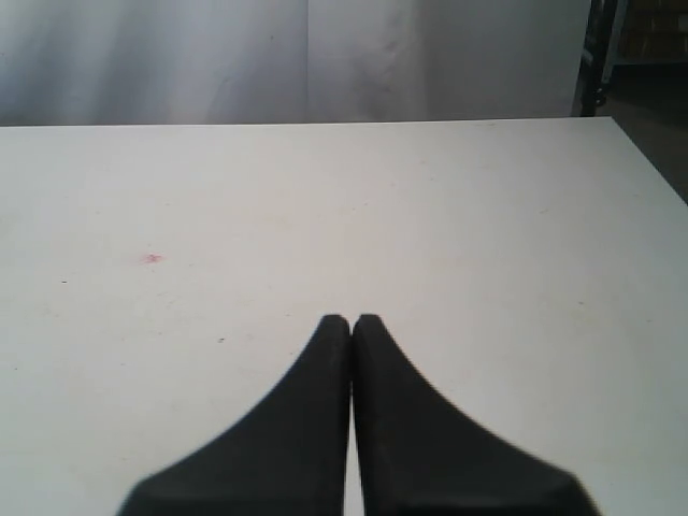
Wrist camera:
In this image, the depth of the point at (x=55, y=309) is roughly 16 in.
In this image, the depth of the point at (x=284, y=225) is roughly 19 in.
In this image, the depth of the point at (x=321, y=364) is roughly 4 in.
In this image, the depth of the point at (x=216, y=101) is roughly 33 in.
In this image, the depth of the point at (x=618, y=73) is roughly 115 in.
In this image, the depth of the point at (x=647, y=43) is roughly 106 in.
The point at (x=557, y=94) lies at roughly 33 in from the camera.
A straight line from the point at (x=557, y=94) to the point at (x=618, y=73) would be 97 in long.
